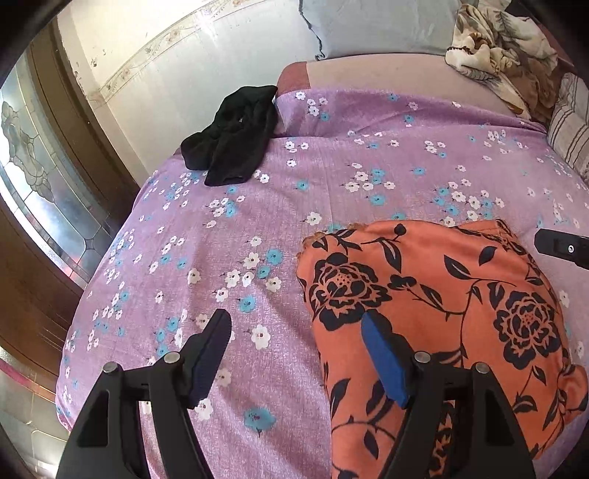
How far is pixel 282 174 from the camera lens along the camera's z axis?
0.411 meters

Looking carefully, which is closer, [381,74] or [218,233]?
[218,233]

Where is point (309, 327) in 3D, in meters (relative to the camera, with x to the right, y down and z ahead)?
(0.014, 0.070, 0.205)

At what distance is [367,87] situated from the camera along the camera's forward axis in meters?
0.398

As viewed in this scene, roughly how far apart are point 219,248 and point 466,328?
31.1 centimetres

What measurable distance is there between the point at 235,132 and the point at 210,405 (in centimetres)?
54.8

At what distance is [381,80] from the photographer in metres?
0.390

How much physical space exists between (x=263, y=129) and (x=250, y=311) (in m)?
0.448

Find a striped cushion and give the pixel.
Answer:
[571,121]

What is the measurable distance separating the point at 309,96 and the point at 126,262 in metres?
0.557

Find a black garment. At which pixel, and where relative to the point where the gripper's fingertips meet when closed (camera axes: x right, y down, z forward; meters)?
(232, 136), offset (-0.144, -0.307, 0.332)

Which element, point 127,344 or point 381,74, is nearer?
point 127,344

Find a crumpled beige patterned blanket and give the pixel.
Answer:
(504,55)

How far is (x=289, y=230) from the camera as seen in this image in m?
0.305

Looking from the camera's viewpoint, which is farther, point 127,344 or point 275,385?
point 127,344

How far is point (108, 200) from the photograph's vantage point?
76.1cm

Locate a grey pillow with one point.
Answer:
(379, 25)

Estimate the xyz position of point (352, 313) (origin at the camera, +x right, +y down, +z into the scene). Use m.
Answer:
(0.039, 0.040, 0.143)

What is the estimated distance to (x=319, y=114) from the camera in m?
0.463

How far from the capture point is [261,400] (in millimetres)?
165

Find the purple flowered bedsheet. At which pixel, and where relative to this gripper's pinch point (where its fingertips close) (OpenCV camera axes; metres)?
(331, 177), offset (0.064, -0.164, 0.234)

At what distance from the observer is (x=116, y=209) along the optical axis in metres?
0.807
